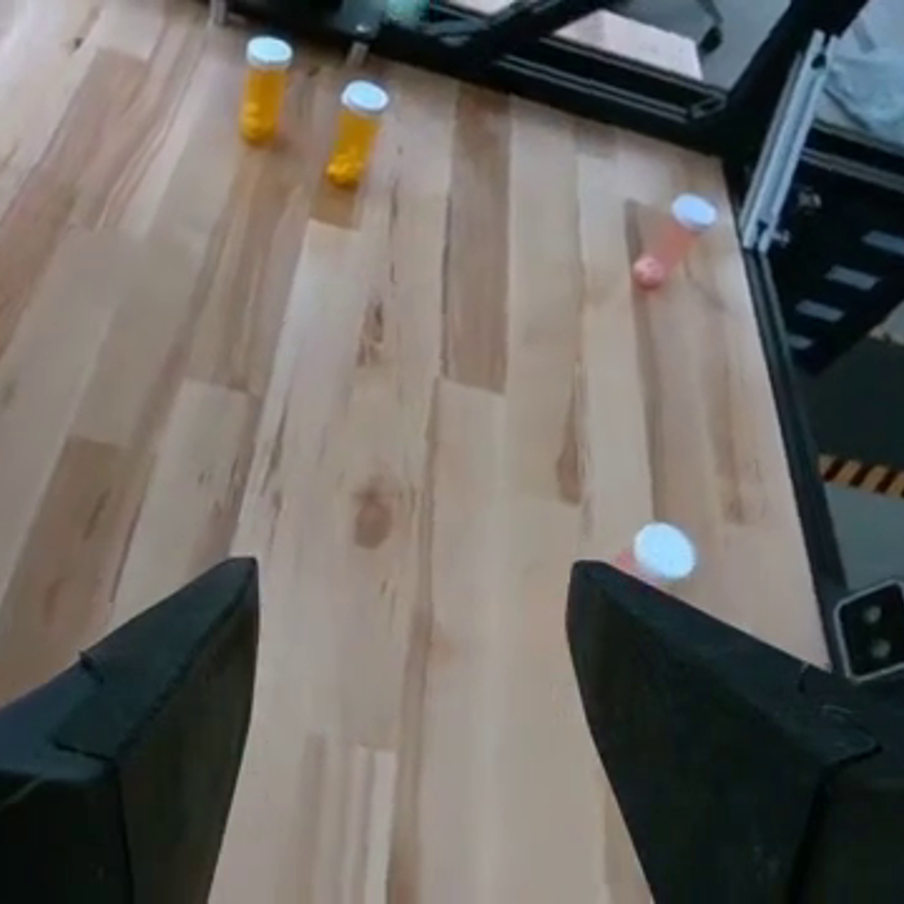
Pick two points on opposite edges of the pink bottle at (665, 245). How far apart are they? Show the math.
Physical size ≈ 6.5 cm
Edge pixels: (636, 279), (705, 200)
Apparent size = √((705 - 636)² + (279 - 200)²) = 105 px
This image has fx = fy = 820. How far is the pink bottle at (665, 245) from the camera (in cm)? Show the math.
Depth = focal length × physical size / apparent size = 820 × 6.5 / 105 = 50.8 cm
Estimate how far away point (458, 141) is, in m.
0.591
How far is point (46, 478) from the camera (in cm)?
37.8
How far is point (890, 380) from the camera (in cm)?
193.5
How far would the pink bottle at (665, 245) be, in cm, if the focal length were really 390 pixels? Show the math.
Depth = focal length × physical size / apparent size = 390 × 6.5 / 105 = 24.1 cm
